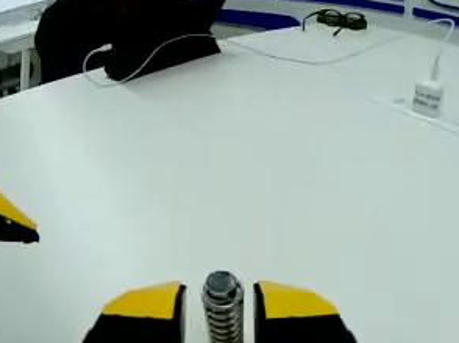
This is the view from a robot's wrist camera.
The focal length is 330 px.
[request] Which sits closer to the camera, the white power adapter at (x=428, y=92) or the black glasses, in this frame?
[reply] the white power adapter
